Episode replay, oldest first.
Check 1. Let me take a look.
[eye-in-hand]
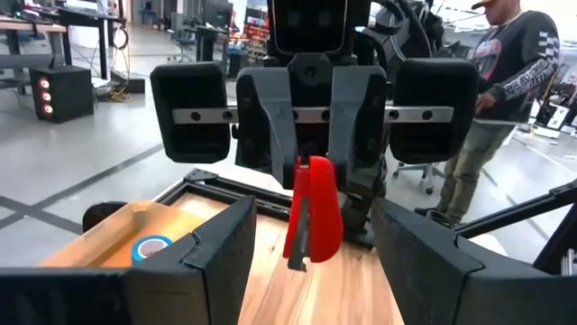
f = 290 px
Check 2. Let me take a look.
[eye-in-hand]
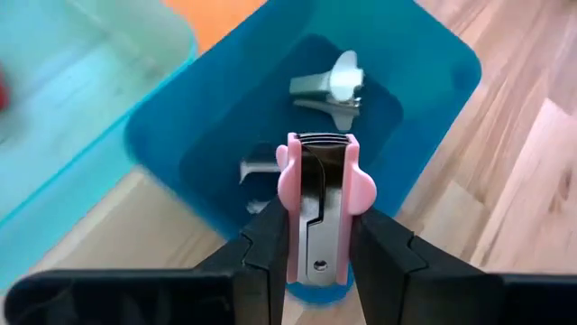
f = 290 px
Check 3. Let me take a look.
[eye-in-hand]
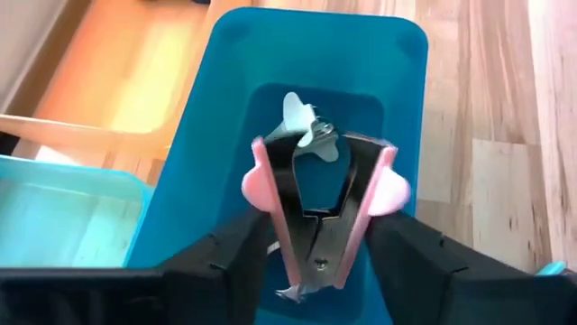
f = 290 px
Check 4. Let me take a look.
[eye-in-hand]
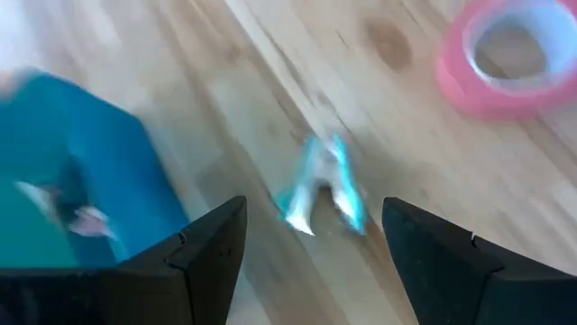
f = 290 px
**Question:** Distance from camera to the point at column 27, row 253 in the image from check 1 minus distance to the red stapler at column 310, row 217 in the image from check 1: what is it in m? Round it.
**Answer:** 1.3 m

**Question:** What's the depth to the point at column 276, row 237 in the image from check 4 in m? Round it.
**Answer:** 0.2 m

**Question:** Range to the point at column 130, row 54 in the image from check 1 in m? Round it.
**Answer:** 4.5 m

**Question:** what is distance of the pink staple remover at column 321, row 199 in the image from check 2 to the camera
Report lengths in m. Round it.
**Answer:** 0.1 m

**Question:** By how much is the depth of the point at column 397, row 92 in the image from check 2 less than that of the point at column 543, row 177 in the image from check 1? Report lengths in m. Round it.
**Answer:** 3.5 m

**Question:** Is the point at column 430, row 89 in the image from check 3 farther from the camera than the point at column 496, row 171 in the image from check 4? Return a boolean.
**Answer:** true

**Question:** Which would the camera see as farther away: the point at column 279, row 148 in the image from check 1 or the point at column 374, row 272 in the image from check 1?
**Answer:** the point at column 374, row 272 in the image from check 1

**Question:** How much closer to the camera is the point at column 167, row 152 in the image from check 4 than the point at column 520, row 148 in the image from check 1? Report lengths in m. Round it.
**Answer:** 4.6 m

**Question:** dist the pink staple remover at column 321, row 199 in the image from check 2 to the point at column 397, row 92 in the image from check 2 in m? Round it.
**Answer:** 0.2 m

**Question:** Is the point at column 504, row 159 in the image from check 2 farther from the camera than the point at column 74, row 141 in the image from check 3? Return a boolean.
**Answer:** true

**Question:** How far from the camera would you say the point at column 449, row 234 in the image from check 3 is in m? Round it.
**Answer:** 0.2 m

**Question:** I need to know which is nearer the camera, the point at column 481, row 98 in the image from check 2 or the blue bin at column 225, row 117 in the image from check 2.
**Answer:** the blue bin at column 225, row 117 in the image from check 2

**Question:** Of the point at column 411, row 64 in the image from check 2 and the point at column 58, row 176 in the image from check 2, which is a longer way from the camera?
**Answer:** the point at column 411, row 64 in the image from check 2

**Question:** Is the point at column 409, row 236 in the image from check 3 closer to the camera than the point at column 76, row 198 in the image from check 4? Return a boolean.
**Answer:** true

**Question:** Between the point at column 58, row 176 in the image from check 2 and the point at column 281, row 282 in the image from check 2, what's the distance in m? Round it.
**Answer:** 0.1 m

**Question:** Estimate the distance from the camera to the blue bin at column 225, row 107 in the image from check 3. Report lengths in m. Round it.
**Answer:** 0.2 m

